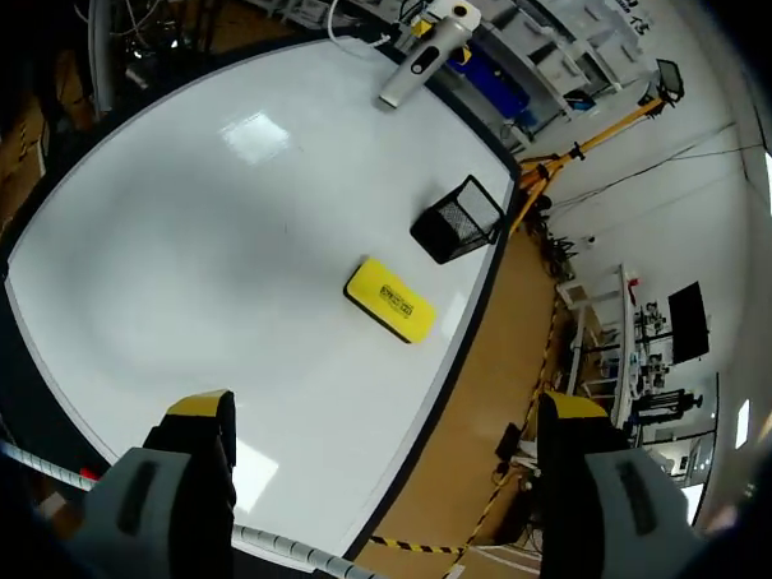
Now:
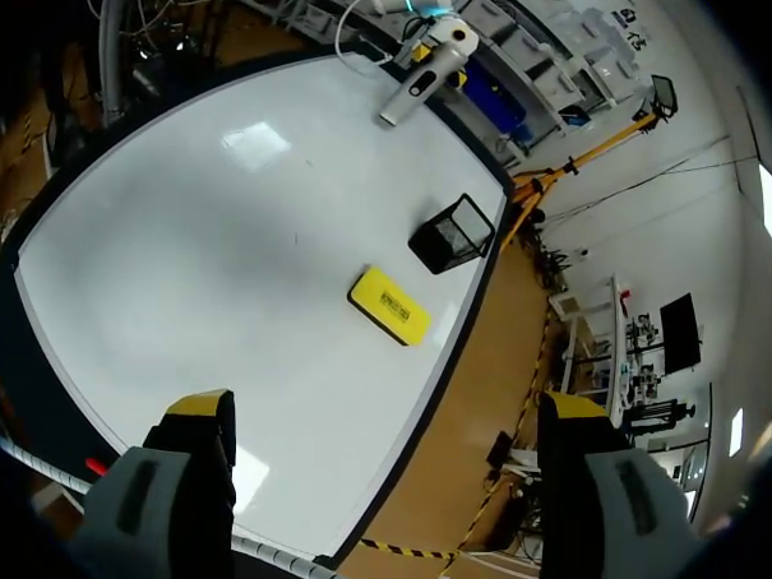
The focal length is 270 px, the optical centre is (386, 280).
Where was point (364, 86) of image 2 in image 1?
[361, 69]
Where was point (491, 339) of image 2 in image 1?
[499, 329]
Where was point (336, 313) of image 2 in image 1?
[335, 309]
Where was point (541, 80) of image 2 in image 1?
[545, 64]
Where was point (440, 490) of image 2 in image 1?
[449, 484]
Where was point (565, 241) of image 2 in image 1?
[572, 228]
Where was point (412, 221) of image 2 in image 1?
[415, 207]
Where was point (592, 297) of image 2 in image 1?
[600, 285]
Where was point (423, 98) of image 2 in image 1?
[424, 78]
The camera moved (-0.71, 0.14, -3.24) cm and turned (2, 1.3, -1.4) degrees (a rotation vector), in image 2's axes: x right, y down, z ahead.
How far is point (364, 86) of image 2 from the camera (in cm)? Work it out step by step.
In image 1: (361, 69)
Lens distortion: too large to triangulate
Depth by eye ≈ 49.5 cm
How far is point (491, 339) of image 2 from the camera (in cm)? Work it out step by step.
In image 1: (499, 329)
Lens distortion: too large to triangulate
Depth by eye ≈ 162.0 cm
